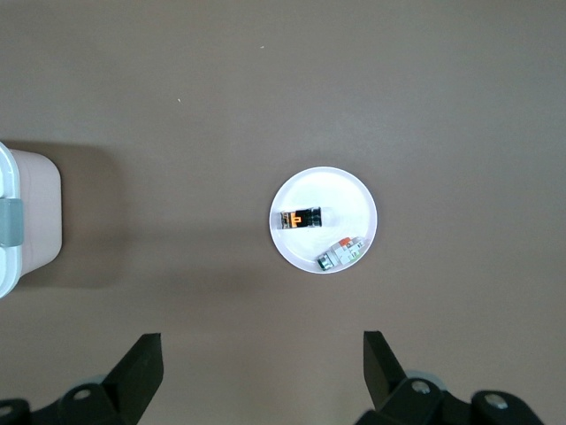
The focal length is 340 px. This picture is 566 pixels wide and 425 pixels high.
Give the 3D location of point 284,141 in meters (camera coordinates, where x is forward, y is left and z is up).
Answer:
(0.590, 0.001, 0.125)

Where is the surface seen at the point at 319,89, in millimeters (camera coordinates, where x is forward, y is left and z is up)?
(580, -59, 210)

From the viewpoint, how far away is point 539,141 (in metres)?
0.583

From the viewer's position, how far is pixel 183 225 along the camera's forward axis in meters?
0.607

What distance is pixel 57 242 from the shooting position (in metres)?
0.591

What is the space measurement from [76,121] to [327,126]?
0.436 metres

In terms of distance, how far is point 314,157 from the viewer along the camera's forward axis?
0.592 meters

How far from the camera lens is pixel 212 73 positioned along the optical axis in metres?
0.579

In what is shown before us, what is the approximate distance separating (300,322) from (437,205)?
320mm

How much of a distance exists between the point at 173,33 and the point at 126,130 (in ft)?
0.601

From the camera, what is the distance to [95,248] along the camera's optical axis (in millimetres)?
614

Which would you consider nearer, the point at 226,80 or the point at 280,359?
the point at 226,80

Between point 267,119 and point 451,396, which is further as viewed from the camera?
point 267,119

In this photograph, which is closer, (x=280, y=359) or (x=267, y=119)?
(x=267, y=119)

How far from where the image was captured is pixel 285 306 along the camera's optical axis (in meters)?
0.620

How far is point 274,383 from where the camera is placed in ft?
2.083

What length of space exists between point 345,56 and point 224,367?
0.593m
